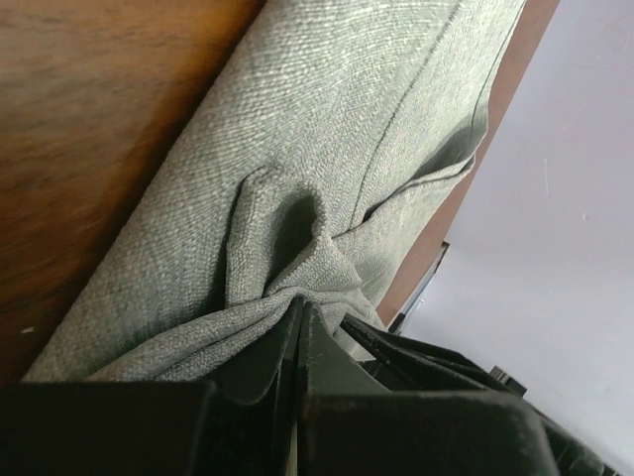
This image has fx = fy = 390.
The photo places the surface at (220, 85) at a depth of 0.071 m.
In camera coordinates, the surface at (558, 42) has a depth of 0.508 m.
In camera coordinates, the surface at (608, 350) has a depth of 0.656 m.
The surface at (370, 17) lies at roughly 0.099 m from the camera.
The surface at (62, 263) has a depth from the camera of 0.063 m.
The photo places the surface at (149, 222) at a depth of 0.070 m.
